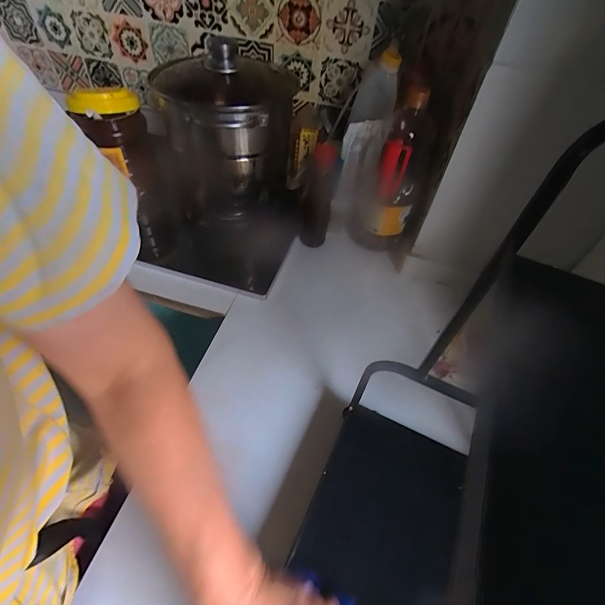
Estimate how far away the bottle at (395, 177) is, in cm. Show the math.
Opposite edges: (429, 88), (364, 247)
Actual size ≈ 31.7 cm
Apparent size = √((429 − 364)² + (247 − 88)²) = 172 px
Focal length ≈ 360 px
Depth = focal length × actual size ÷ apparent size = 360 × 31.7 ÷ 172 = 66.3 cm
